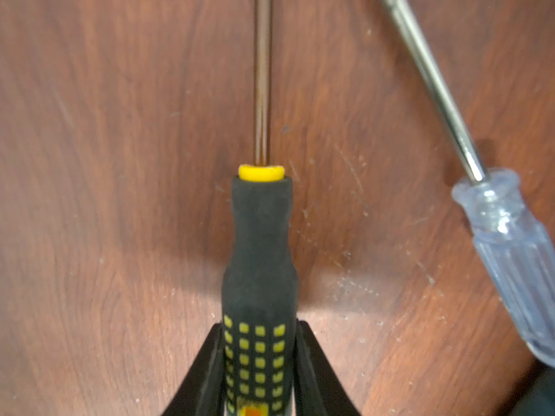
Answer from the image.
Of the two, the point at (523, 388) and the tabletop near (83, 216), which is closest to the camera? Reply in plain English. Pretty sure it's the tabletop near (83, 216).
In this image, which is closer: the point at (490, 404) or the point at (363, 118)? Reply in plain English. That would be the point at (363, 118).
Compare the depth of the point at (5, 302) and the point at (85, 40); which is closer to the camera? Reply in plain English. The point at (85, 40) is closer to the camera.
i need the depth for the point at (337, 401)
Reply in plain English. It's about 6 cm away.
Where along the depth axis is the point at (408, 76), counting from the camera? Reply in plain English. Around 7 cm.
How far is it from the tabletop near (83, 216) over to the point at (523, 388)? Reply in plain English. About 21 cm, straight-line.
